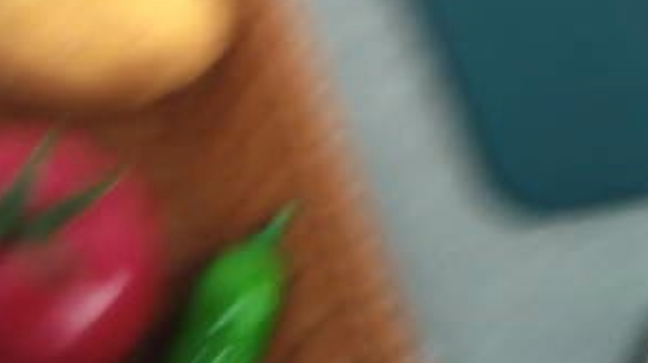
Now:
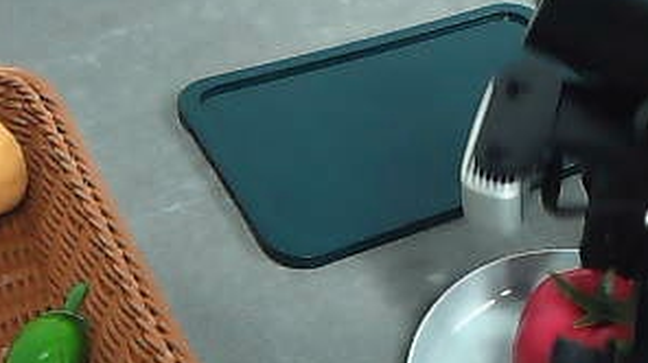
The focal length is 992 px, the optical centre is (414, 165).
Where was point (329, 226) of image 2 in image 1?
[558, 171]
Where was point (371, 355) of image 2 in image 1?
[589, 356]
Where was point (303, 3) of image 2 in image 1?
out of view
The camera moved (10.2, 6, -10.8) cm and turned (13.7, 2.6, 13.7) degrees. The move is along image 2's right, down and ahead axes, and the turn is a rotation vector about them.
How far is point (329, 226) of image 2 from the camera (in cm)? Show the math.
Same point in image 1: (558, 171)
Lens distortion: small
Without the rotation = (558, 171) rotated by (-13.7, -2.6, -13.7) degrees = (542, 380)
Shift in x = 542 - 329 = 213 px
Pixels from centre = 542 - 414 = 128 px
Depth = (focal length · move right - pixels from centre · move ahead) / shift = (992 · 10.2 - 128 · (-10.8)) / 213 = (10118.4 - (-1382.4)) / 213 = 11500.8 / 213 = 54.0 cm
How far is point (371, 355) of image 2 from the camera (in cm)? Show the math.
Same point in image 1: (589, 356)
Lens distortion: small
Without the rotation = (589, 356) rotated by (-13.7, -2.6, -13.7) degrees = (626, 567)
Shift in x = 626 - 371 = 255 px
Pixels from centre = 626 - 414 = 212 px
Depth = (focal length · move right - pixels from centre · move ahead) / shift = (992 · 10.2 - 212 · (-10.8)) / 255 = (10118.4 - (-2289.6)) / 255 = 12408 / 255 = 48.7 cm
